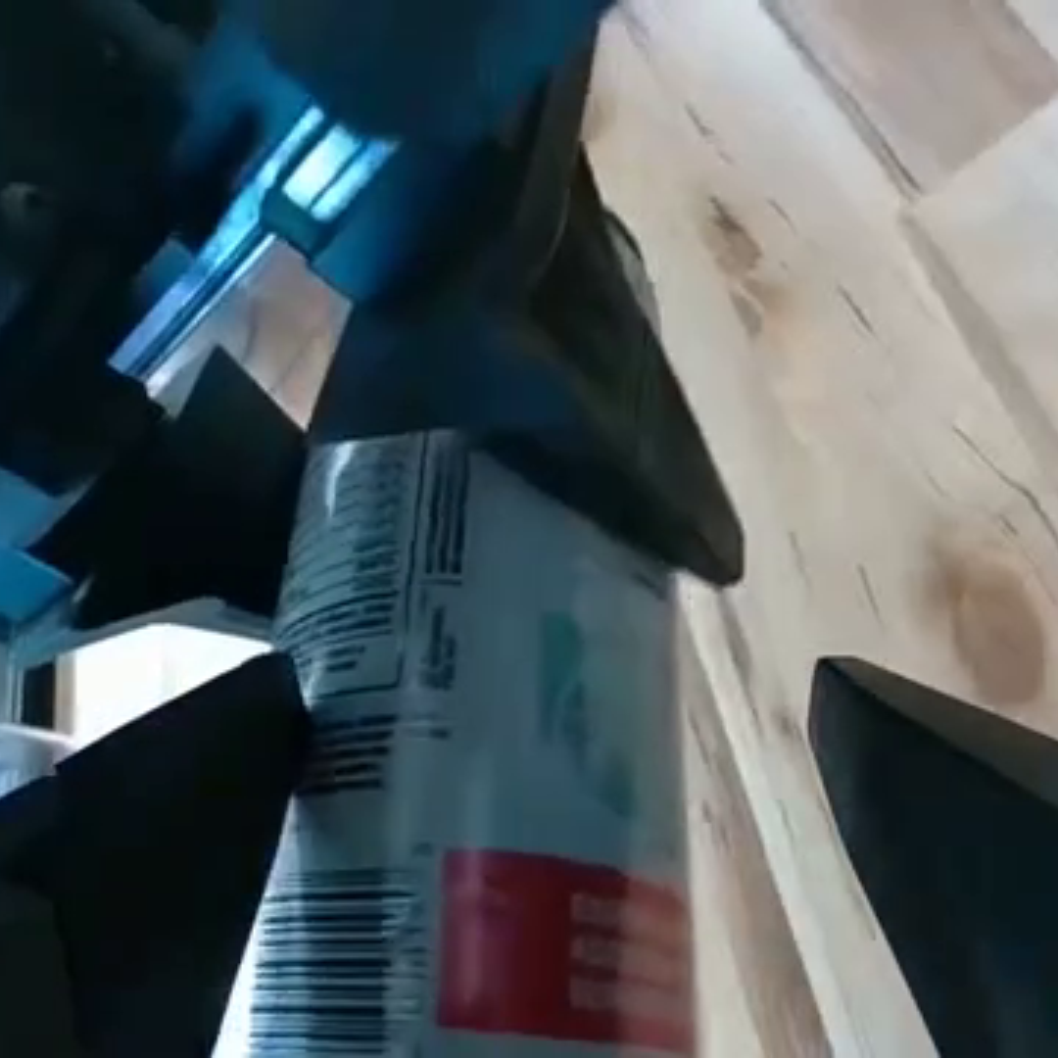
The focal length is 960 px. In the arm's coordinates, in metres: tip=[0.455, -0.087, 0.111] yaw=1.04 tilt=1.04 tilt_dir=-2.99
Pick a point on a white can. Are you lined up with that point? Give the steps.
White can: pixel (471, 930)
Where the gripper would land if it went straight down: (571, 704)
Gap right in the image ≈ 0.003 m
Gap up in the image ≈ -0.024 m
Image right, in the arm's axes = (cos(yaw), sin(yaw)) = (cos(1.04), sin(1.04)) = (0.506, 0.862)
Image up, in the arm's axes = (-sin(yaw), cos(yaw)) = (-0.862, 0.506)
Move = gap right × image right + gap up × image up = 0.003 × (0.506, 0.862) + (-0.024) × (-0.862, 0.506) = (0.022, -0.010) m
New position = tip + move = (0.455, -0.087) + (0.022, -0.010) = (0.477, -0.097) m
Distance to move = √(0.022² + (-0.010)²) = 0.024 m
Lined up (within 0.02 m)? 0.024 ≥ 0.02, so no
